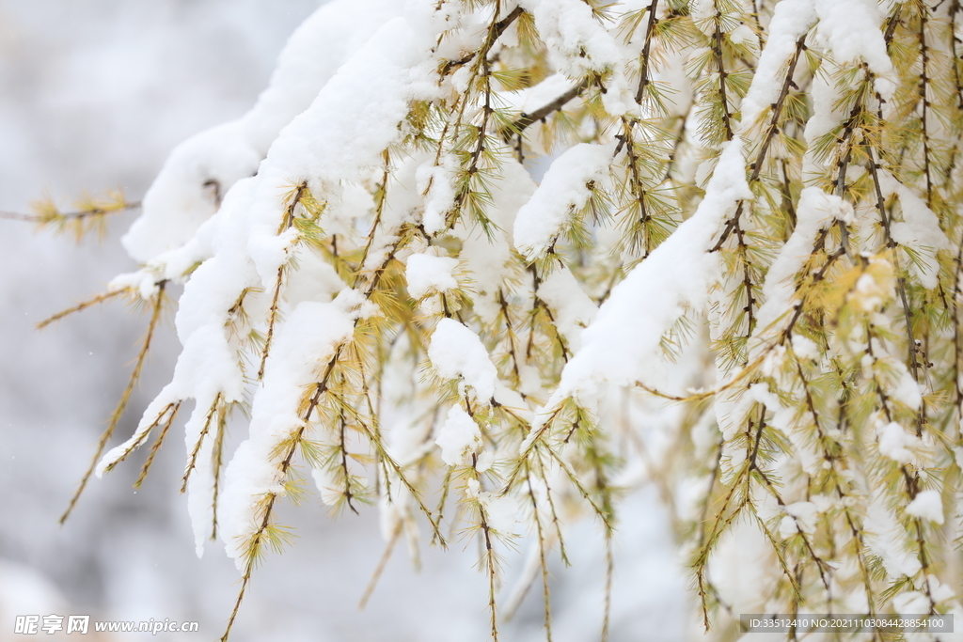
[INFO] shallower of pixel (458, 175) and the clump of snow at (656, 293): The clump of snow at (656, 293)
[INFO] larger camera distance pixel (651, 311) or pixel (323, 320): Pixel (323, 320)
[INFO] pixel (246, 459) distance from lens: 44.2 cm
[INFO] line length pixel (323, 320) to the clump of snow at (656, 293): 24.7 cm
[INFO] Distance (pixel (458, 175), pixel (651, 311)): 18.2 cm
